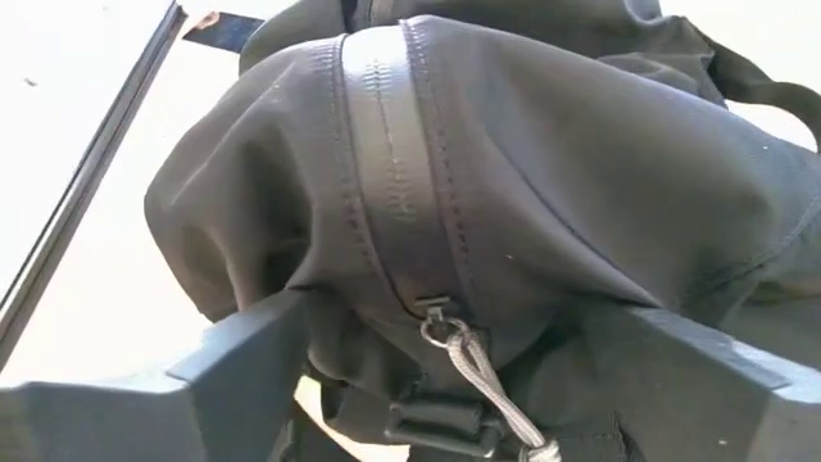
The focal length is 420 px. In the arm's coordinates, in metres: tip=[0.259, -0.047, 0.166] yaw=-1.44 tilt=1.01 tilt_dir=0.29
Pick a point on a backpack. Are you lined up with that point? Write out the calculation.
Backpack: pixel (477, 166)
Where the gripper would land if lowered straight down: (452, 307)
Error right in the image ≈ 0.013 m
Error up in the image ≈ 0.008 m
Image right, in the arm's axes = (cos(yaw), sin(yaw)) = (cos(-1.44), sin(-1.44)) = (0.130, -0.991)
Image up, in the arm's axes = (-sin(yaw), cos(yaw)) = (0.991, 0.130)
Move = error right × image right + error up × image up = 0.013 × (0.130, -0.991) + 0.008 × (0.991, 0.130) = (0.010, -0.012) m
Goal = tip + move = (0.259, -0.047) + (0.010, -0.012) = (0.269, -0.059) m
Length of the move = √(0.010² + (-0.012)²) = 0.016 m
Lined up (within 0.02 m)? 0.016 < 0.02, so yes
